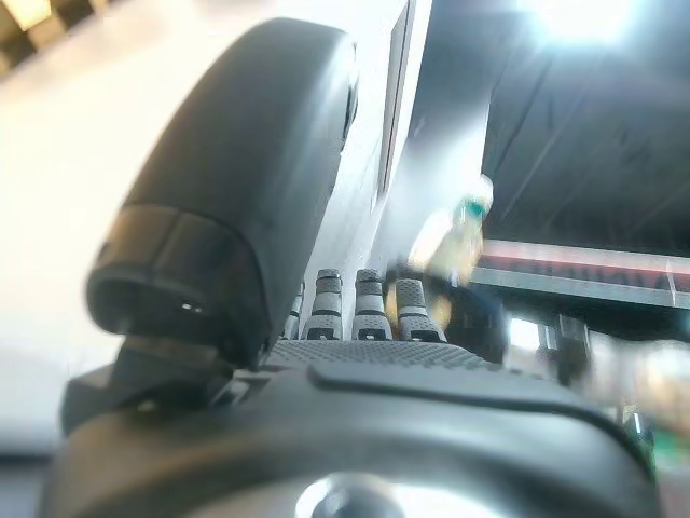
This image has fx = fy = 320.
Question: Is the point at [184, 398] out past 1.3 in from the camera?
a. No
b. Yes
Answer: b

